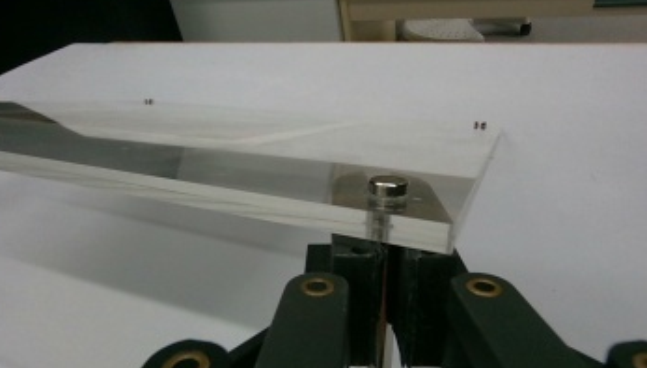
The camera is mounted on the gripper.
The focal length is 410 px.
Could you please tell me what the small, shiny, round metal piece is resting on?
The clear plastic sheet
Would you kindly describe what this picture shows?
A black robotic gripper is at the near end of a clear, plastic-looking panel with a small shiny metal piece on it, above a white surface.
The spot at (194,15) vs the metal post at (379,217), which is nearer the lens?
That would be the metal post at (379,217).
